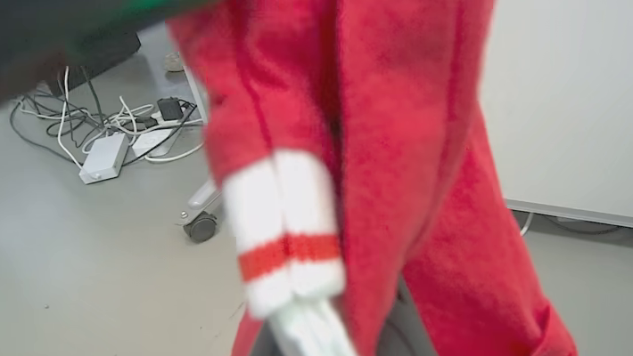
From the look of it, the spot at pixel [141, 77] is 1882 millimeters from the camera.
Of the power strip @ [105, 153] and the spot at pixel [143, 213], the one farther from the camera is the power strip @ [105, 153].
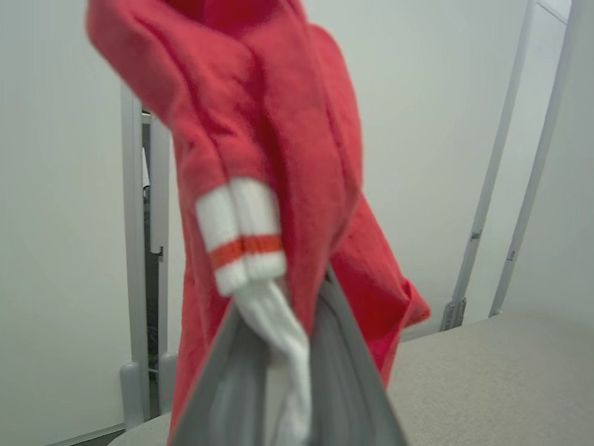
From the look of it, the spot at pixel [572, 61] is 789 millimeters from the camera.
Of the spot at pixel [499, 308] and the seat @ [518, 371], the one farther from the camera is the spot at pixel [499, 308].
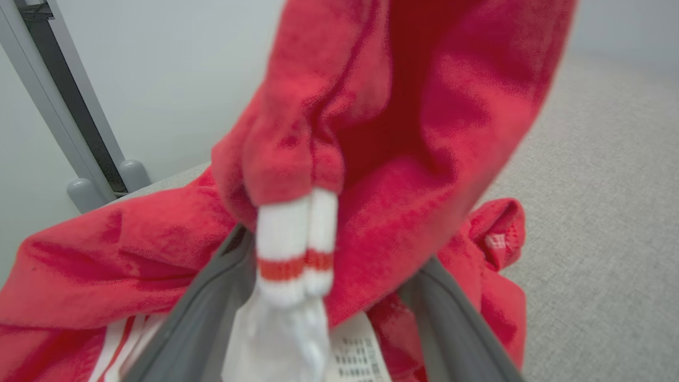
From the look of it, the spot at pixel [122, 49] is 428 millimeters from the camera.
Of the spot at pixel [629, 102] and the seat @ [614, 227], the one farther from the camera is the spot at pixel [629, 102].
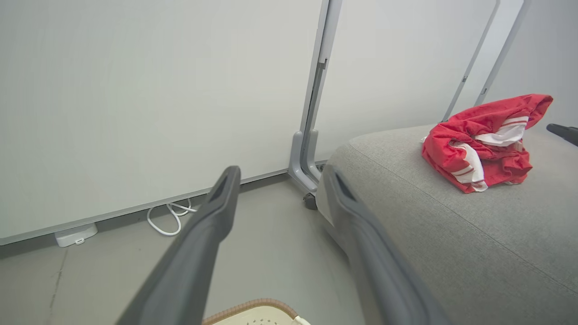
From the look of it, the spot at pixel [482, 94] is 1213 millimeters from the camera.
Of the spot at pixel [51, 167] and the grey metal posts @ [468, 69], the one farther from the camera is the grey metal posts @ [468, 69].
